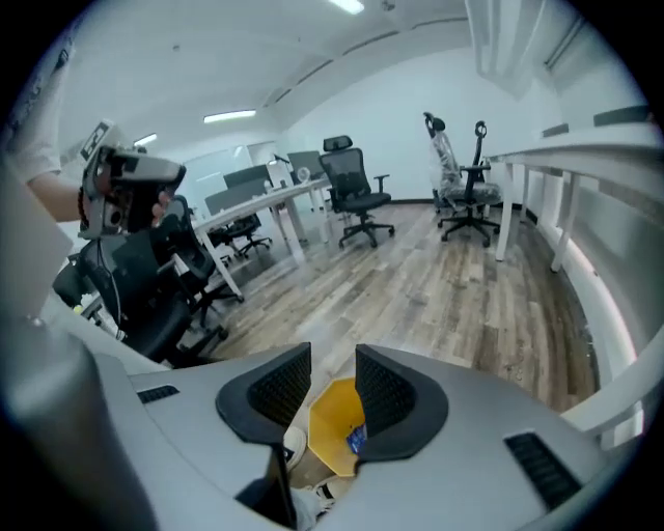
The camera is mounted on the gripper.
Measure how far the spot at pixel (420, 190) and the spot at pixel (346, 289) are from each other. (Unit: meters) Digits only.
2.50

Can you tell how far the spot at pixel (293, 203) is from the camera (meters)? Digits only.
2.11

Say how far the spot at pixel (365, 166) is from the spot at pixel (232, 258). (Unit: meters) Digits only.
3.21

